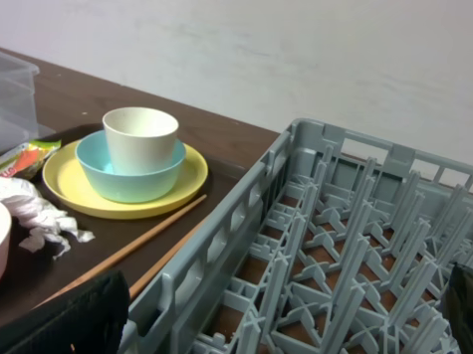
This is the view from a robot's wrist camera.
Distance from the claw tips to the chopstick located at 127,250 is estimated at 25.8 cm.
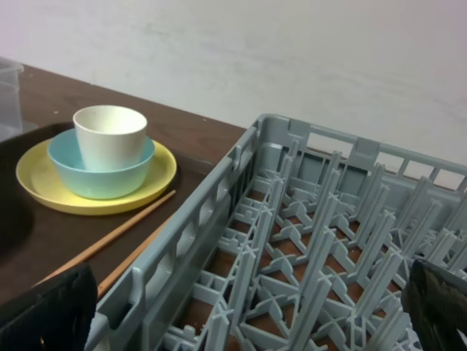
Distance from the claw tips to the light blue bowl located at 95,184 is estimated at 29.9 cm.
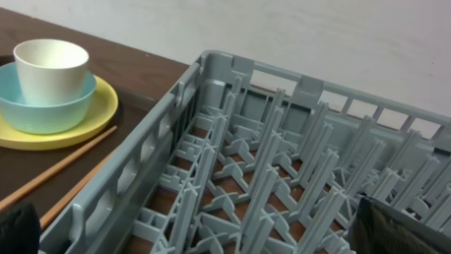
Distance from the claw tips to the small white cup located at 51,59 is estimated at 33.1 cm.
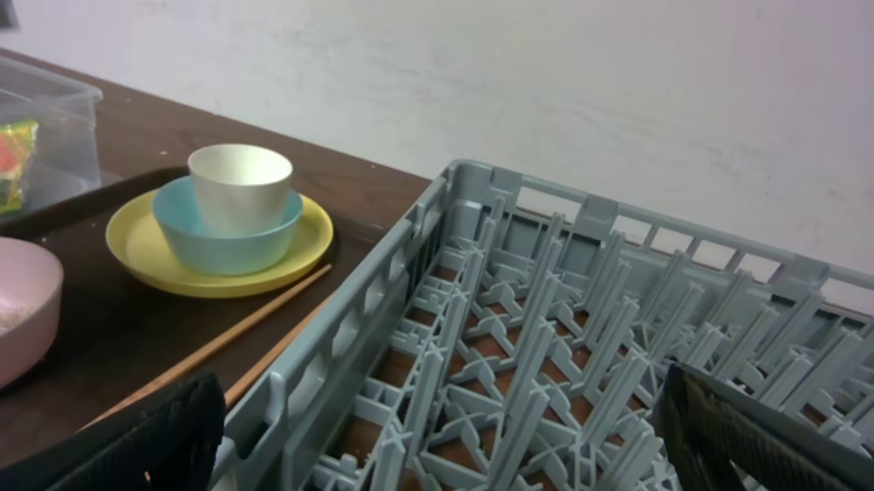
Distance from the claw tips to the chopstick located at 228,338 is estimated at 25.7 cm.
